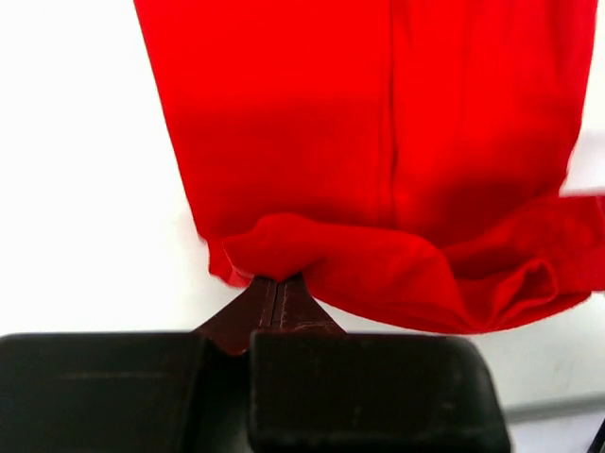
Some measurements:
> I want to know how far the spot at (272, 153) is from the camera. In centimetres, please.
around 20 centimetres
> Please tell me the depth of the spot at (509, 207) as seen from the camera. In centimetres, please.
around 23 centimetres
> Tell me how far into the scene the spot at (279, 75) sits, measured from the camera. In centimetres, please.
around 19 centimetres
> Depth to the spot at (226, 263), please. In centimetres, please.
around 23 centimetres
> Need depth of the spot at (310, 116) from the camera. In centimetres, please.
around 20 centimetres
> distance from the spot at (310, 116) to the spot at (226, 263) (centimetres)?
around 10 centimetres
